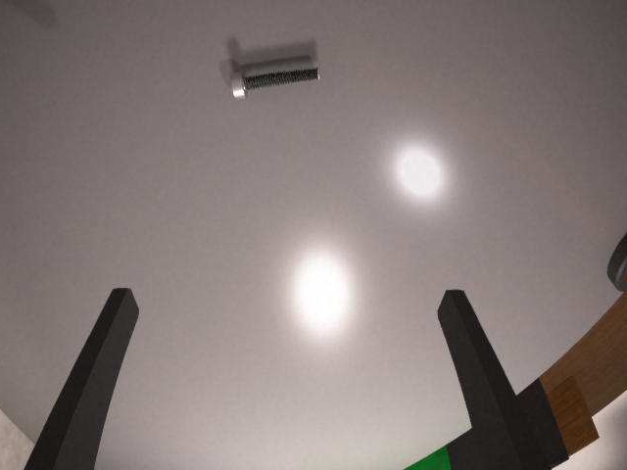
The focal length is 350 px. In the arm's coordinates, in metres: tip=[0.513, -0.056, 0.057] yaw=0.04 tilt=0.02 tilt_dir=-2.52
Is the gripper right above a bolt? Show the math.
Bolt: at (269, 79)
Where the gripper would land: (293, 132)
Offset right in the image ≈ -0.012 m
Offset up in the image ≈ 0.033 m
Image right, in the arm's axes = (cos(yaw), sin(yaw)) = (cos(0.04), sin(0.04)) = (0.999, 0.040)
Image up, in the arm's axes = (-sin(yaw), cos(yaw)) = (-0.040, 0.999)
Move = offset right × image right + offset up × image up = -0.012 × (0.999, 0.040) + 0.033 × (-0.040, 0.999) = (-0.013, 0.032) m
New position = tip + move = (0.513, -0.056) + (-0.013, 0.032) = (0.500, -0.024) m
Distance to move = √((-0.013)² + 0.032²) = 0.035 m
Lined up (within 0.02 m)? 0.035 ≥ 0.02, so no
